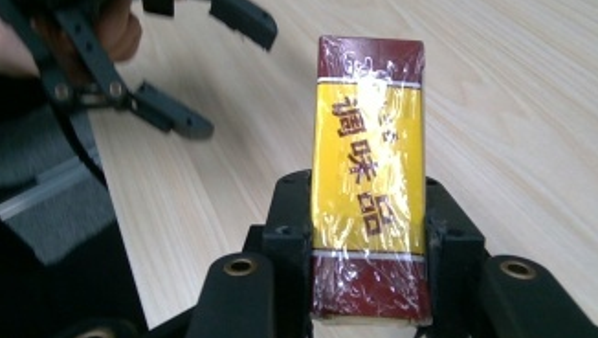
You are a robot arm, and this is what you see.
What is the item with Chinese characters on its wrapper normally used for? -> Seasoning food
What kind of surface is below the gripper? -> A light wood-grain tabletop
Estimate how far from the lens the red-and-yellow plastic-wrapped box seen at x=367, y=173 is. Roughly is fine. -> 9 centimeters
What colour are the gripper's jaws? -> The gripper's jaws are black.
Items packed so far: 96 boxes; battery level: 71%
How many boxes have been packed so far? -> So far, 96 boxes have been packed.
